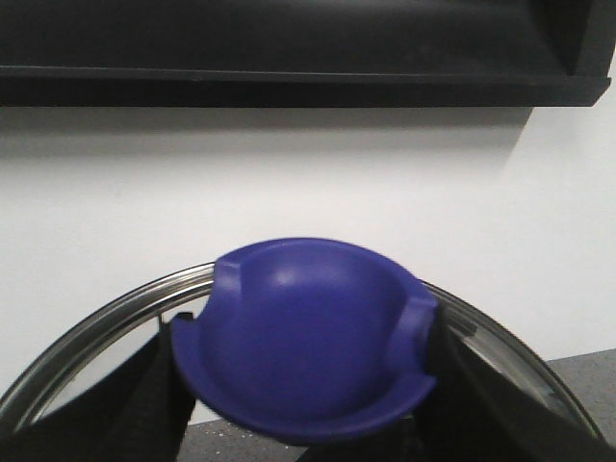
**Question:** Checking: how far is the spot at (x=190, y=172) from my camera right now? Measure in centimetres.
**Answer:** Depth: 37 centimetres.

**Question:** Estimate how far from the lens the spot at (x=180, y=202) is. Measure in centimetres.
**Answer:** Maybe 38 centimetres.

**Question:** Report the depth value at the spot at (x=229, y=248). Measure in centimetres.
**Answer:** I'd estimate 40 centimetres.

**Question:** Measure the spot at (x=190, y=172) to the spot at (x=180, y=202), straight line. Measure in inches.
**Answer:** About 1 inch, straight-line.

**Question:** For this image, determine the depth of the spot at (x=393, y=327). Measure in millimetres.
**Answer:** It's 112 millimetres away.

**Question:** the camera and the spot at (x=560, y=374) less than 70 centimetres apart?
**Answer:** Yes

